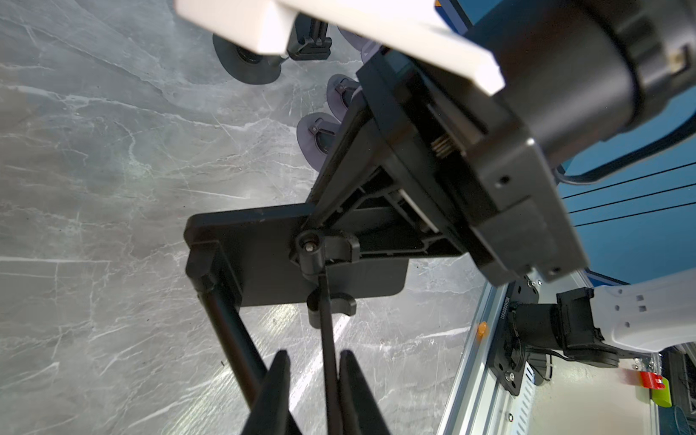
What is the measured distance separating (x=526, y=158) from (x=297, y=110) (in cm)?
33.2

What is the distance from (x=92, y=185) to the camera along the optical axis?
21.4 centimetres

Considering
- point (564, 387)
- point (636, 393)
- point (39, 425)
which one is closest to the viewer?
point (39, 425)

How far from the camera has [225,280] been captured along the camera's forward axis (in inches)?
5.50

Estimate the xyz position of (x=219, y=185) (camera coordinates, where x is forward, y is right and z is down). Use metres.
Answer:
(0.278, -0.132, -0.031)

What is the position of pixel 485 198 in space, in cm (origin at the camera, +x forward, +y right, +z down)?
(8.0, 3.6, -0.5)

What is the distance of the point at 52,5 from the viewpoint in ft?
0.73

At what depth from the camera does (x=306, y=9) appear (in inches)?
2.57

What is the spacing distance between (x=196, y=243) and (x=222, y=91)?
23.3 centimetres

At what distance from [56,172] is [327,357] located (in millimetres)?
262

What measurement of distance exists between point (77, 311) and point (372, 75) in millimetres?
254

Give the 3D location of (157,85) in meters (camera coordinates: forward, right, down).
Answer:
(0.262, -0.192, -0.124)

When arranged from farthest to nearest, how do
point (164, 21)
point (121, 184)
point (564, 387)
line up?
1. point (564, 387)
2. point (164, 21)
3. point (121, 184)

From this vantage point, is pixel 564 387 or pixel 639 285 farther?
pixel 564 387

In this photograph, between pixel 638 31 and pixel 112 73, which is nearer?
pixel 638 31

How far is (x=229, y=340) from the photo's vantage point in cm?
11.8

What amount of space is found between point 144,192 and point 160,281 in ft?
0.25

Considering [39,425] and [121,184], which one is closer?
[39,425]

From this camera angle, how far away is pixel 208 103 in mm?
290

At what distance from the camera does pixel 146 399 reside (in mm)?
208

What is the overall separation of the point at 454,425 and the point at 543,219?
40.4 cm

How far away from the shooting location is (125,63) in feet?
0.81

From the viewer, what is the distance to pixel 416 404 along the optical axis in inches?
14.29
